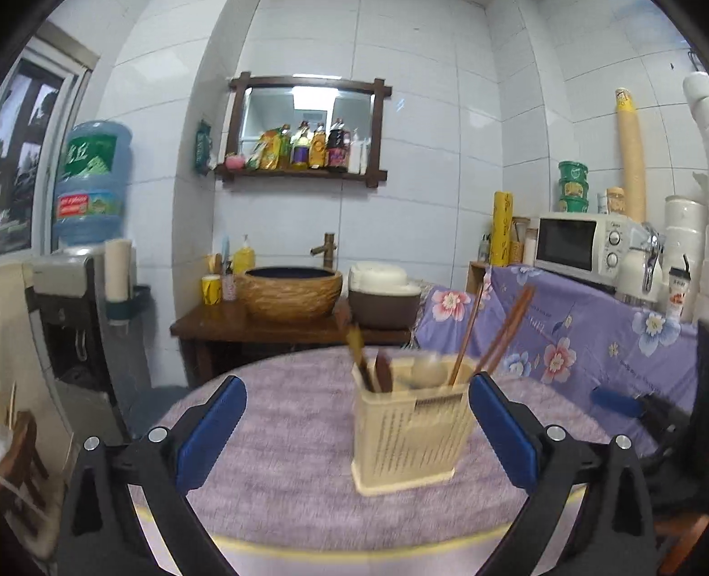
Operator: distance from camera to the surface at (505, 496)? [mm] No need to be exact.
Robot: 239 millimeters.
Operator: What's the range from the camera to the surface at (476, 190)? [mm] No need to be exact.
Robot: 1322 millimeters.
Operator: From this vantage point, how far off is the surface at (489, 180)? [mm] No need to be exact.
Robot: 1320 millimeters.
